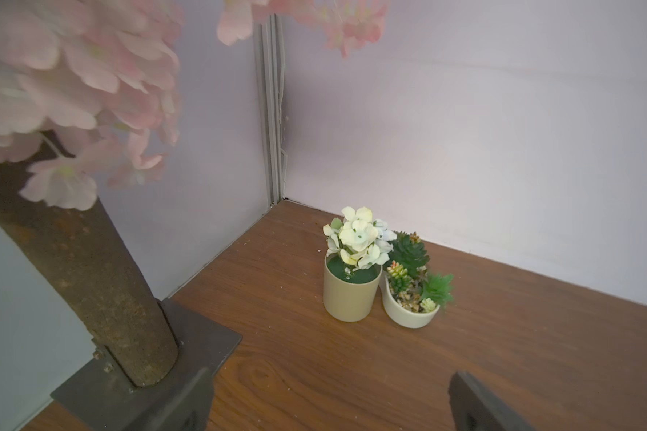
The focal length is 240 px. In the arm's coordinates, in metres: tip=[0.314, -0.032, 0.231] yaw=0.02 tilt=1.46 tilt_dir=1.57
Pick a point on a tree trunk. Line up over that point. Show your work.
Tree trunk: pixel (92, 272)
Where the gripper would land: below the image
Offset right in the image ≈ -0.165 m
Offset up in the image ≈ 0.082 m
Image right, in the arm's axes = (cos(yaw), sin(yaw)) = (cos(0.02), sin(0.02)) = (1.000, 0.020)
Image up, in the arm's axes = (-sin(yaw), cos(yaw)) = (-0.020, 1.000)
Move = offset right · image right + offset up · image up = -0.165 · (1.000, 0.020) + 0.082 · (-0.020, 1.000) = (-0.167, 0.079) m
Target = tip + move = (0.314, -0.032) + (-0.167, 0.079) = (0.147, 0.047) m
Distance to move = √((-0.167)² + 0.079²) = 0.185 m
Lined up already (within 0.02 m)? 0.185 ≥ 0.02, so no
